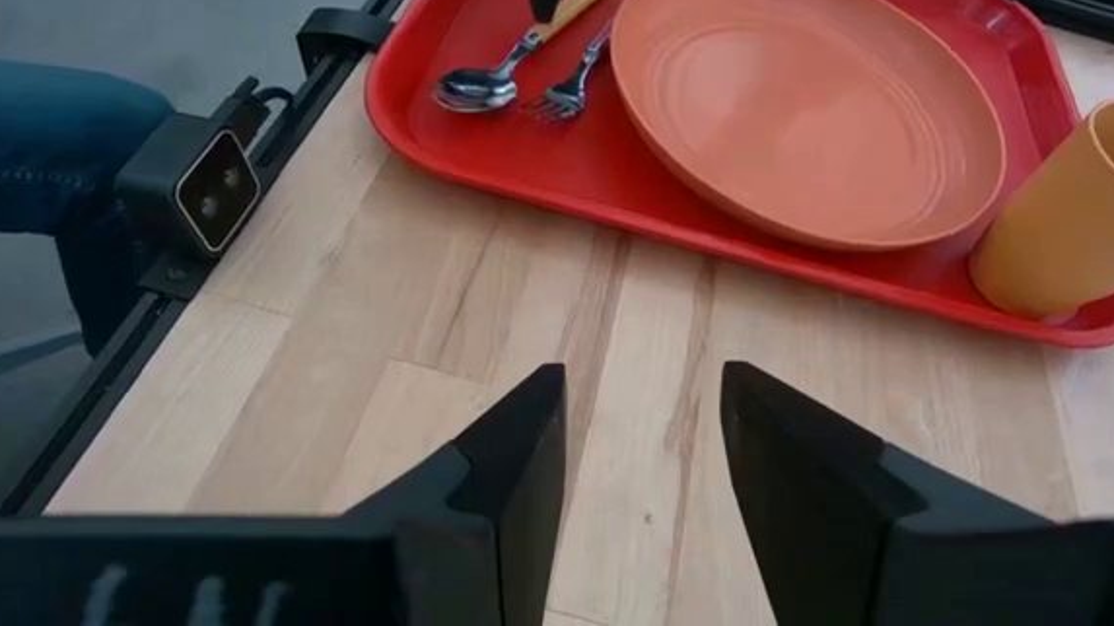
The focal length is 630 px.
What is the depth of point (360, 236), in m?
0.306
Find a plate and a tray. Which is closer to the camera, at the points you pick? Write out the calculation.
Plate: pixel (813, 111), depth ≈ 39.7 cm
Tray: pixel (580, 168), depth ≈ 35.0 cm
Comparison: 35.0 < 39.7
Closer: tray
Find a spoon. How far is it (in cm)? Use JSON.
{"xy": [471, 90], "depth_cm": 34.3}
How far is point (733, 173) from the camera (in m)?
0.352
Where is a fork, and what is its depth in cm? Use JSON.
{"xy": [562, 102], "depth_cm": 36.8}
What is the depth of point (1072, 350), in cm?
34.0
